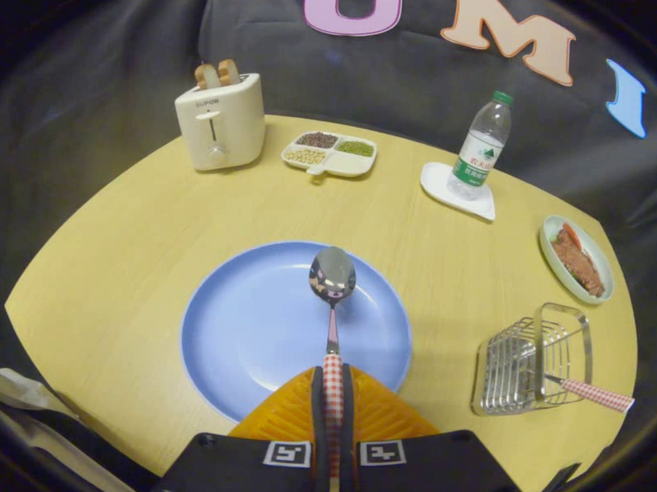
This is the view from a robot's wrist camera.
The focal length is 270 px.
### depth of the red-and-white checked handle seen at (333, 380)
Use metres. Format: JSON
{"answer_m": 0.12}

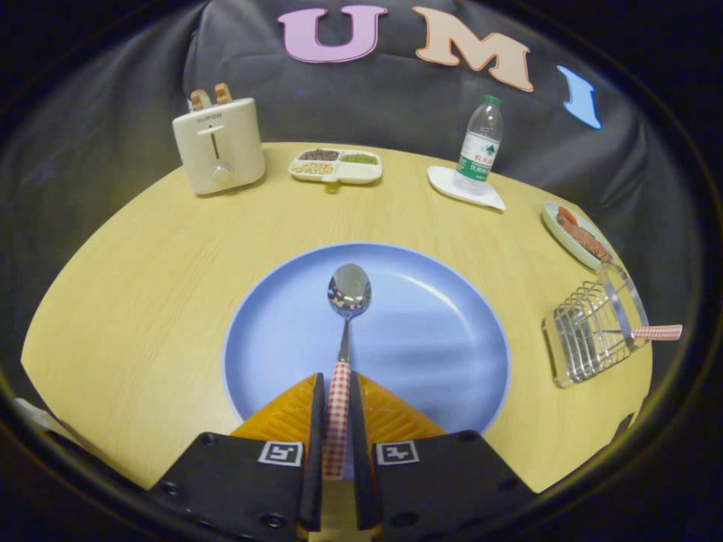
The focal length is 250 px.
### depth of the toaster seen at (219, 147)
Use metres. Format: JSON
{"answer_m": 0.27}

